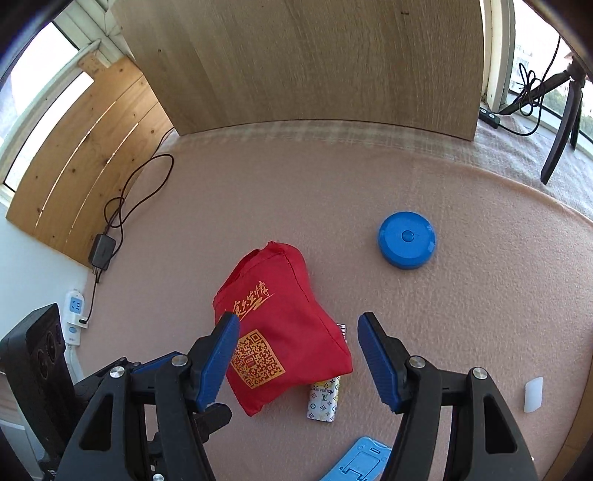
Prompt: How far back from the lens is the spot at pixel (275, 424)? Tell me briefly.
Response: In camera coordinates, the spot at pixel (275, 424) has a depth of 16.1cm.

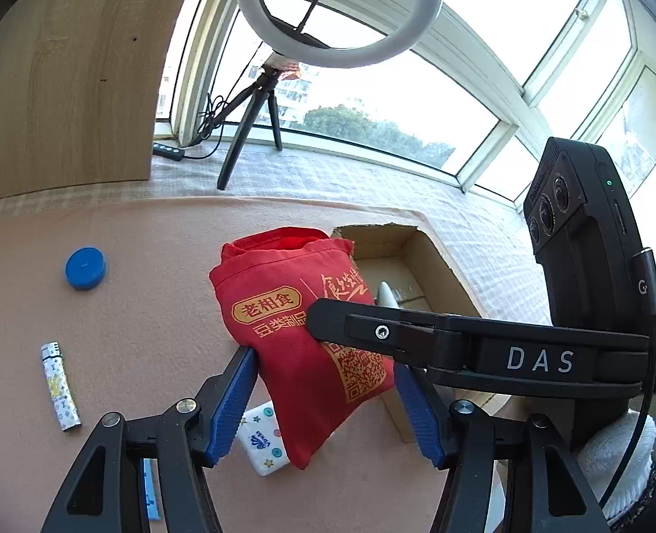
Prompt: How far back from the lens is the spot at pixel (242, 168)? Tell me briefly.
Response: In camera coordinates, the spot at pixel (242, 168) has a depth of 43.2cm.

